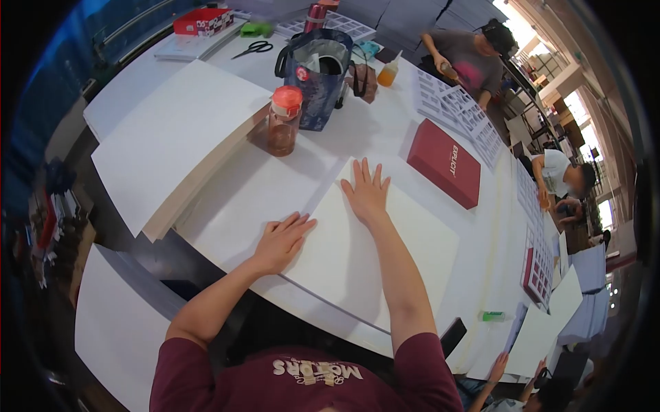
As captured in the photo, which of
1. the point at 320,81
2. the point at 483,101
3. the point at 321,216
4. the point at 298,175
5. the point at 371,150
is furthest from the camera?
the point at 483,101

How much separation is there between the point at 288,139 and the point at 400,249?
365mm

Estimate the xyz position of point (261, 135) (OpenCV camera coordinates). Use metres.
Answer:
(-0.180, -0.211, 0.537)

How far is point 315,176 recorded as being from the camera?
1.802 feet

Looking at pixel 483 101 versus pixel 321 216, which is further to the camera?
pixel 483 101

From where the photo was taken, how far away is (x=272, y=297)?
1.375ft

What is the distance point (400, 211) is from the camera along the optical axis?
54.1 cm

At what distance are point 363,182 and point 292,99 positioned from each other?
0.258m

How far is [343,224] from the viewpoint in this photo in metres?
0.485

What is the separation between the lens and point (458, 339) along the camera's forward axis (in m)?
0.489

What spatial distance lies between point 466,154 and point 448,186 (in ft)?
0.665

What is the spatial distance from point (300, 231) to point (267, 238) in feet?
0.237

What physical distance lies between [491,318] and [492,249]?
26.8 centimetres

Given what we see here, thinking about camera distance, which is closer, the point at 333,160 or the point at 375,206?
the point at 375,206

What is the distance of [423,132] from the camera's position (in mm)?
646

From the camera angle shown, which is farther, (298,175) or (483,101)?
(483,101)

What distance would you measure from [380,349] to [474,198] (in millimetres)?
579

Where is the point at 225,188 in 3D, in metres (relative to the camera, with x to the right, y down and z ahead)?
(-0.241, -0.055, 0.458)

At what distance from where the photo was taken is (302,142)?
1.906 feet

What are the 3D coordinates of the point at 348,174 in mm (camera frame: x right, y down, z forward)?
(54, -97, 532)

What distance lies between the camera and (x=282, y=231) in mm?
447

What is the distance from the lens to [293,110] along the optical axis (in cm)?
38.0

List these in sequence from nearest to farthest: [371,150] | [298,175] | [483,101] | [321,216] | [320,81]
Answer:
[320,81] → [321,216] → [298,175] → [371,150] → [483,101]
